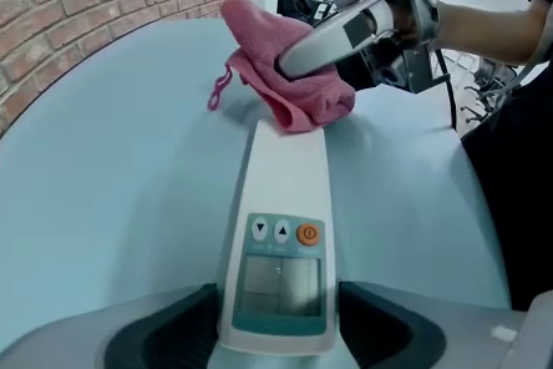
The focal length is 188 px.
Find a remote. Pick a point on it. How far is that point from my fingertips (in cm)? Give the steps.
Where the fingertips would meet: at (290, 280), depth ≈ 11.0 cm
Remote: at (284, 204), depth ≈ 10.7 cm
Forward = object depth - fingertip depth = 10.7 - 11.0 = -0.3 cm
Right of the fingertips ≈ -0.4 cm
Down from the fingertips ≈ -4.7 cm
Distance = √(forward² + right² + down²) = √((-0.3)² + (-0.4)² + (-4.7)²) = 4.7 cm
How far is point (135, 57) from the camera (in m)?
0.246
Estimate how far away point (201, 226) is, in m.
0.113
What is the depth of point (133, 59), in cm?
24.3
